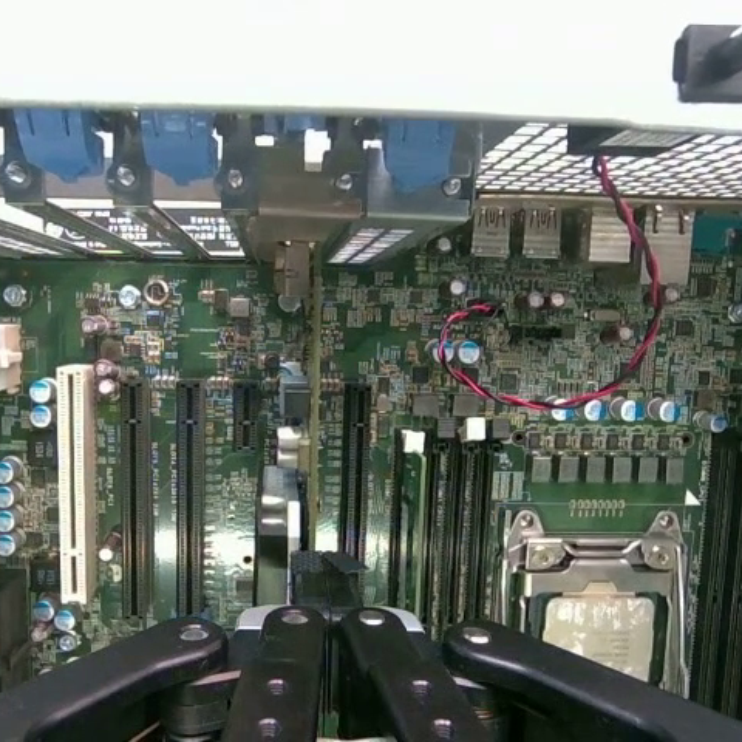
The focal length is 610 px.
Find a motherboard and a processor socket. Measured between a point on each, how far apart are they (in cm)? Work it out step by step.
Motherboard: pixel (180, 387), depth ~ 22.2 cm
Processor socket: pixel (599, 595), depth ~ 23.2 cm
Gap in the image plane ~ 17.8 cm
Depth gap = 23.2 - 22.2 = 1.0 cm
Straight-line distance = sqrt(gap in the image plane**2 + depth gap**2) = sqrt(17.8**2 + 1.0**2) = 17.8 cm
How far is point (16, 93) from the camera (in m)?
0.072
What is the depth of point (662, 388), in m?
0.231
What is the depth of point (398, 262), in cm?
22.4
